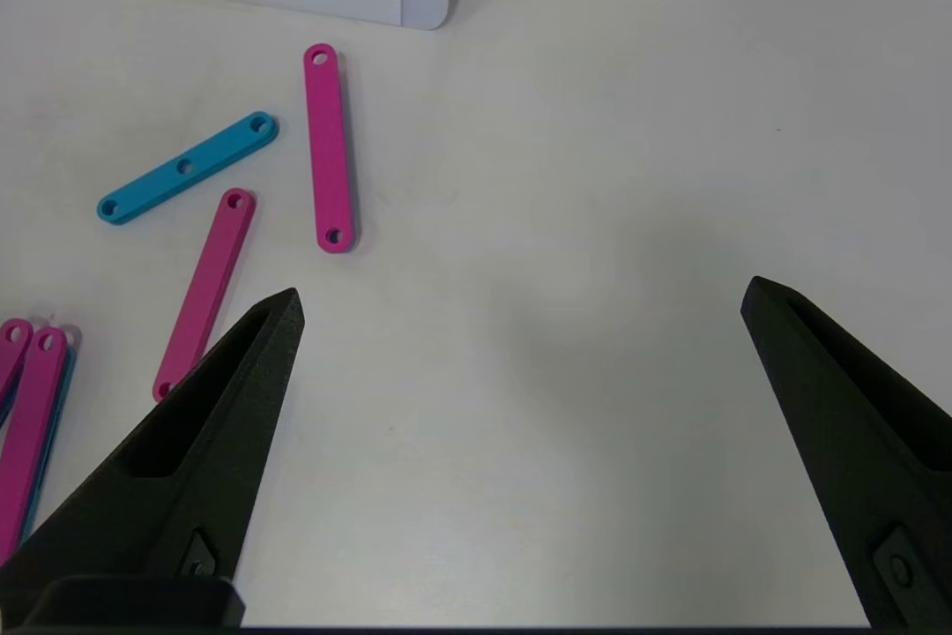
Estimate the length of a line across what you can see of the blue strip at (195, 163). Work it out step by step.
Real span ≈ 11.9 cm
Endpoints: (99, 217), (275, 120)
Span in pixels = √((275 - 99)² + (217 - 120)²) = 201 px
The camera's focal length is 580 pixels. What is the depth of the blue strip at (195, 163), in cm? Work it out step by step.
Distance = focal length × real span / span in pixels = 580 × 11.9 / 201 = 34.3 cm
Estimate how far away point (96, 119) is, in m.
0.360
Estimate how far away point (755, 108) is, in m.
0.315
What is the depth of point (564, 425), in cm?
29.1
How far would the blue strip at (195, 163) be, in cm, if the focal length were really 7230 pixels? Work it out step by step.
Distance = focal length × real span / span in pixels = 7230 × 11.9 / 201 = 428.0 cm
